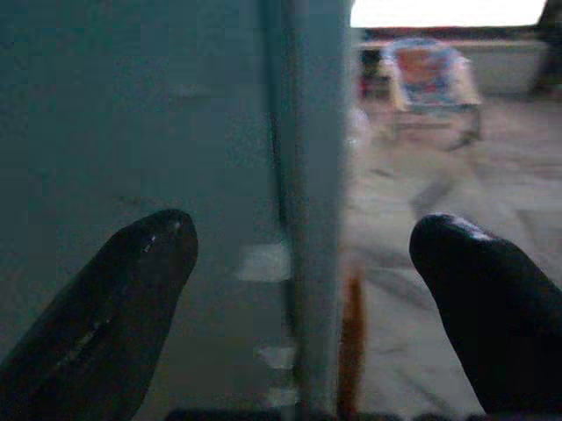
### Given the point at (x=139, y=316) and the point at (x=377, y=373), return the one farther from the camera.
The point at (x=377, y=373)

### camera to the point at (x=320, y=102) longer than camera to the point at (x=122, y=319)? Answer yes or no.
Yes

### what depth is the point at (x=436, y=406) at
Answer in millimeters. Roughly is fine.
Approximately 797 mm

